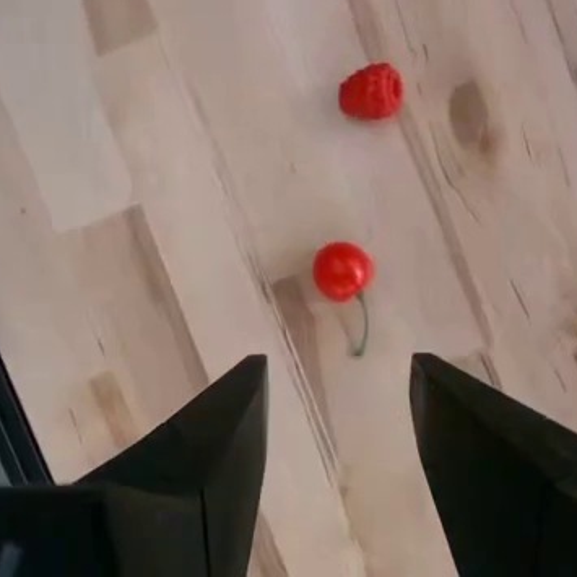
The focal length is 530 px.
> Should the TCP slide left or right to align with the red raspberry at (371, 90)?
Options: right | left
right
> Tell me the sideways offset of the stem at (363, 325) relative to the end effector. Use mm.
20 millimeters right.
> How much further along its pointing direction must the tool tip go to reach the level of the red raspberry at (371, 90)?
Options: 135 millimeters | 218 millimeters | 84 millimeters | 52 millimeters
135 millimeters
> With 300 millimeters more along my pointing direction, would I still be short of the stem at (363, 325)?
Options: No | Yes
No
